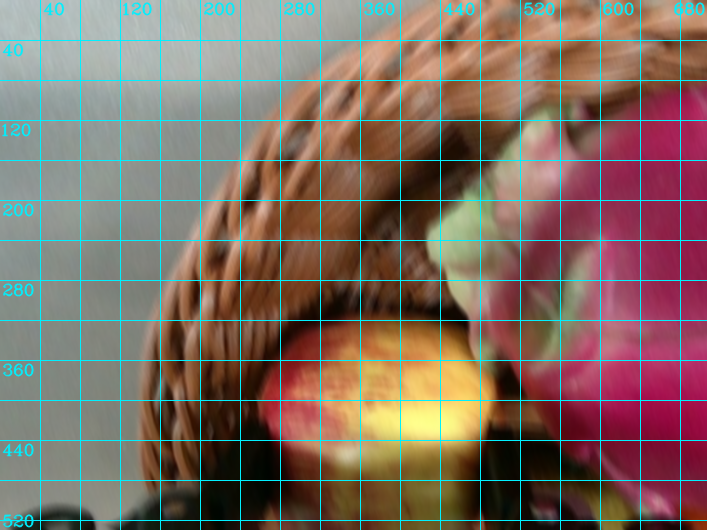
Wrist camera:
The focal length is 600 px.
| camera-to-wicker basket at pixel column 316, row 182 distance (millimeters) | 137 |
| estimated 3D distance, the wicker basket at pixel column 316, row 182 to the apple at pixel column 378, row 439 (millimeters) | 58 |
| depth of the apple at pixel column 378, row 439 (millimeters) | 126 |
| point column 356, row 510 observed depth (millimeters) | 128 |
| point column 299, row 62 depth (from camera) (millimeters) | 190 |
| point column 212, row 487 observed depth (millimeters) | 130 |
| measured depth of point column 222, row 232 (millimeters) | 137 |
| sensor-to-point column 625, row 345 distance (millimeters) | 101 |
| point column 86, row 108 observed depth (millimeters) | 200 |
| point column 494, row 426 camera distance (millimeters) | 151 |
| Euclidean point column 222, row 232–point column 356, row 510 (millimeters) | 66 |
